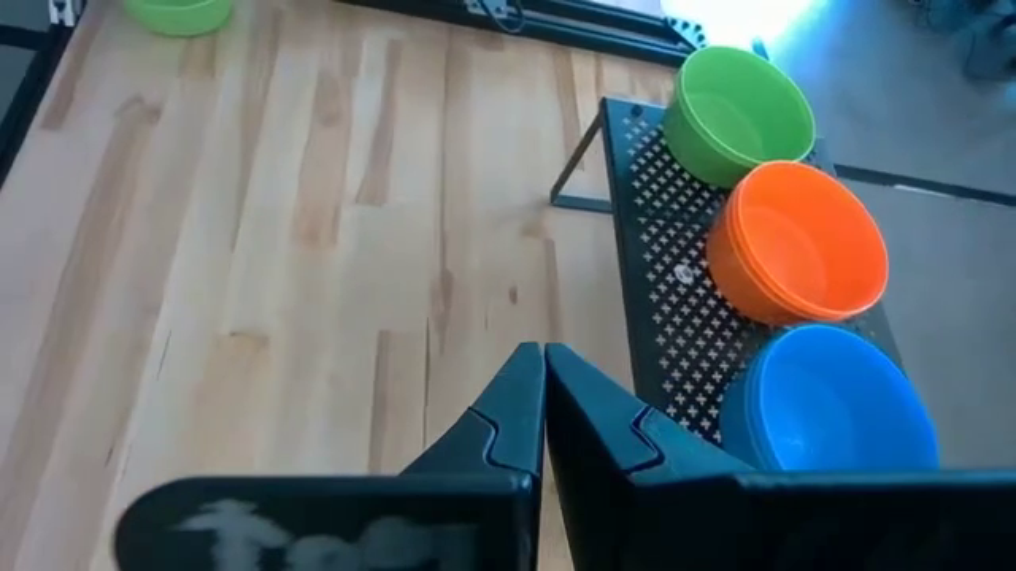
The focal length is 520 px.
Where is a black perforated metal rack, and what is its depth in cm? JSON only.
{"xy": [692, 341], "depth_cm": 36.2}
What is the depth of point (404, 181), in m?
0.536
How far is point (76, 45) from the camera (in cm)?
50.4
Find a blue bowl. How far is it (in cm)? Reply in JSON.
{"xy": [823, 411], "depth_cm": 35.0}
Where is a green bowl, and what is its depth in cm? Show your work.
Location: (738, 119)
Edges: (666, 137), (796, 86)
Size in the image = sqrt((796 - 666)^2 + (137 - 86)^2) = 140 px
Physical size ≈ 11.6 cm
Depth = focal length * physical size / size in the image = 520 * 11.6 / 140 = 43.1 cm
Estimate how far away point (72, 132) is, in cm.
46.7
